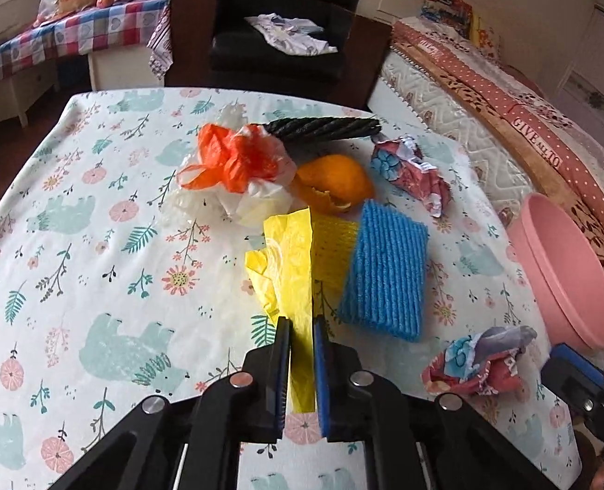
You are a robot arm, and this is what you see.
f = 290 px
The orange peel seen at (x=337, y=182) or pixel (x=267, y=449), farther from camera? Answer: the orange peel seen at (x=337, y=182)
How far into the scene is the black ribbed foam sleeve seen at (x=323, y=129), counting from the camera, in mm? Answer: 198mm
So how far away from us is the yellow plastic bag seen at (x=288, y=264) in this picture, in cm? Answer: 13.1cm
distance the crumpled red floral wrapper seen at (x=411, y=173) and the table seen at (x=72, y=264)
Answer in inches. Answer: 10.4in
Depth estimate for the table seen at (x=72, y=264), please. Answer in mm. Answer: 144mm
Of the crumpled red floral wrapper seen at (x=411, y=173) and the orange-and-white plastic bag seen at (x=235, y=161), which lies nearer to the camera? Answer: the orange-and-white plastic bag
